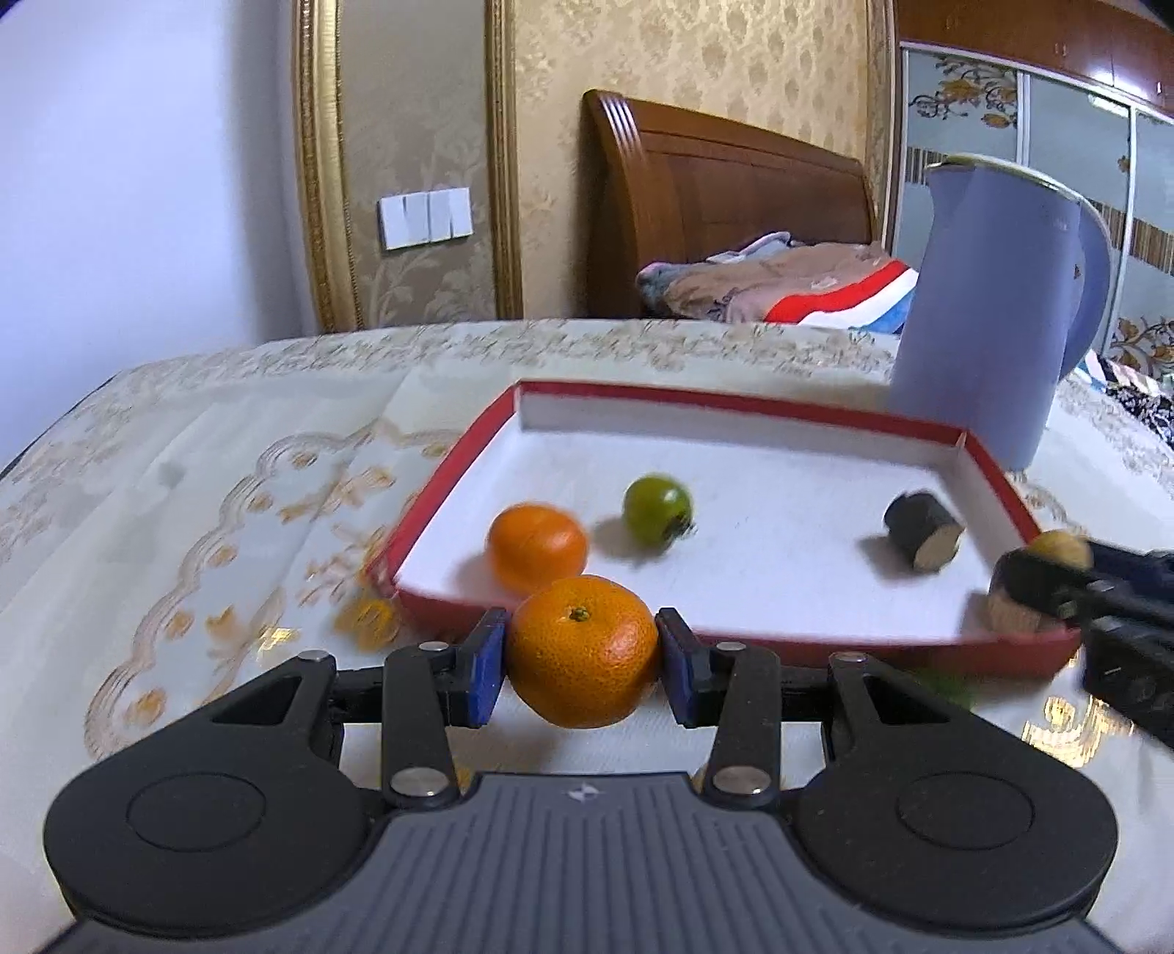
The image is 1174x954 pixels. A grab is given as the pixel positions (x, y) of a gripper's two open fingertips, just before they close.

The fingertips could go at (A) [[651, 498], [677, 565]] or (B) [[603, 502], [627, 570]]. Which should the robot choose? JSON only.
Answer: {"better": "A", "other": "slips"}

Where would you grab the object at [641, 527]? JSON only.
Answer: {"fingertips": [[596, 518], [720, 539]]}

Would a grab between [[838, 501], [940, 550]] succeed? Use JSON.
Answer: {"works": false, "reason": "finger_hits_object"}

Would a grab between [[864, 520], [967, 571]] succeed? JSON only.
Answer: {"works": true}

